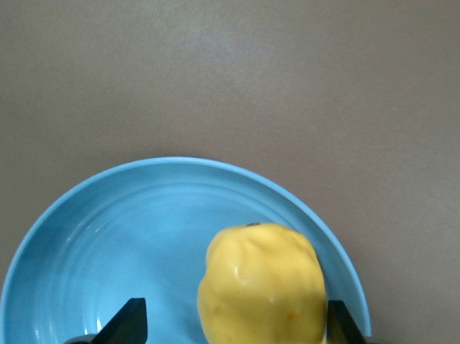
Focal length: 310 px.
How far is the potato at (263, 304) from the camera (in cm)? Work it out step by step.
Actual span ≈ 5.9 cm
Opposite edges: (198, 304), (327, 304)
Span in the image = 327 - 198 = 129 px
Depth = focal length × actual span / span in the image = 310 × 5.9 / 129 = 14.2 cm
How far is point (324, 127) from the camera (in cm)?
17.3
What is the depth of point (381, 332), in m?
0.183
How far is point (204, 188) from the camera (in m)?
0.168
